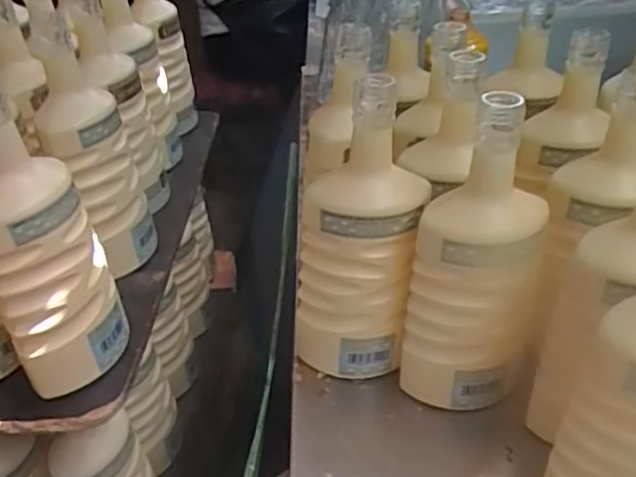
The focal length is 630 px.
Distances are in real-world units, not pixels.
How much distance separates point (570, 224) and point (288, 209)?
1.096 feet

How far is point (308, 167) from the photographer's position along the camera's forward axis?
58.1 cm

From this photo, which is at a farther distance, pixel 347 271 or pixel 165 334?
pixel 165 334

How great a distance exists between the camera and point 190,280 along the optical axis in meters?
0.879

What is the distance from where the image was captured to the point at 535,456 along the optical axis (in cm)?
48.6

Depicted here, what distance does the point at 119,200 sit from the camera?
23.28 inches

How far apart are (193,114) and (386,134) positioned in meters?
0.464

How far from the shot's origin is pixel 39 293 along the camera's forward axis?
18.00 inches

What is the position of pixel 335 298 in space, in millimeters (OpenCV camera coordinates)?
(14, 47, 501)

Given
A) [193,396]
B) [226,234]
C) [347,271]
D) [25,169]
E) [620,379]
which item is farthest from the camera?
[226,234]

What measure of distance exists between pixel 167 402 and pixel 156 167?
10.84 inches

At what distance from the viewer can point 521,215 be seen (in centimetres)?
44.4

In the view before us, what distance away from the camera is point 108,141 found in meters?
0.556

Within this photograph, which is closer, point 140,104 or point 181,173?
point 140,104

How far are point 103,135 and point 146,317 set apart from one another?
16.9cm

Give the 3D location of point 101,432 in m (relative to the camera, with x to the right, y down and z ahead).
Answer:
(-0.200, 0.180, 0.587)

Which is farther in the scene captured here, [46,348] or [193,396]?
[193,396]

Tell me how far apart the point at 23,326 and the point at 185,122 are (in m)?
0.412

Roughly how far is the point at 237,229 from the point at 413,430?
108.4 cm

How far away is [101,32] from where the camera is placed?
599 millimetres

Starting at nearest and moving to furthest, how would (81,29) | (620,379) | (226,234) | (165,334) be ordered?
(620,379) < (81,29) < (165,334) < (226,234)

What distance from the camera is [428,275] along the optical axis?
0.465 meters

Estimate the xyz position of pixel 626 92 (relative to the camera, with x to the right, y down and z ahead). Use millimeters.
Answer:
(228, -108, 466)
